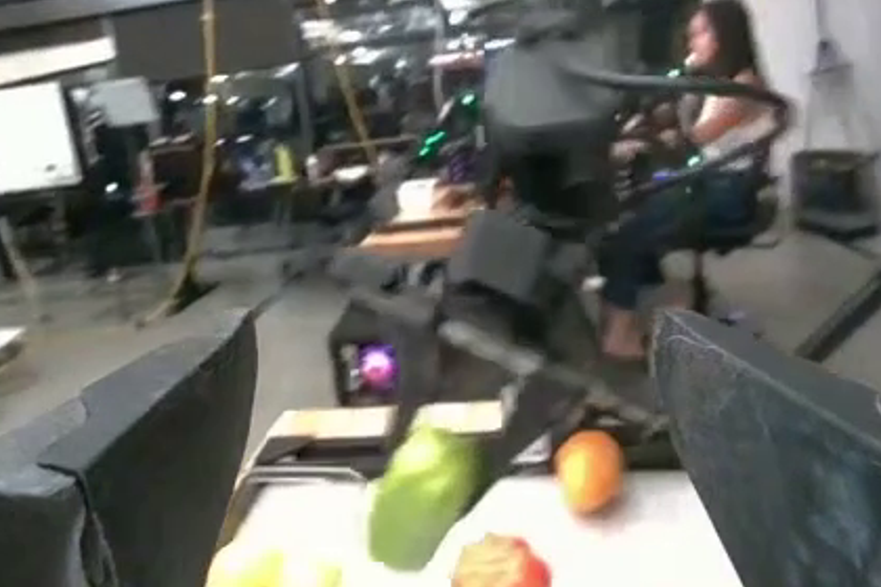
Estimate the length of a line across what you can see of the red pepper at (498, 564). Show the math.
Physical span ~ 7.1 cm
Opposite edges: (458, 564), (546, 564)
Span in the image = 546 - 458 = 88 px
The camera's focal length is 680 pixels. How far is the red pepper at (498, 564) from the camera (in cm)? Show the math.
Distance from the camera = focal length * physical span / span in the image = 680 * 7.1 / 88 = 54.9 cm
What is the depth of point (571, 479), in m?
0.673
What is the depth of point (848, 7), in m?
5.019
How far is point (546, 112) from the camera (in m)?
0.317
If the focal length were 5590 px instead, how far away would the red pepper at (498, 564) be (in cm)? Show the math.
Distance from the camera = focal length * physical span / span in the image = 5590 * 7.1 / 88 = 451.0 cm
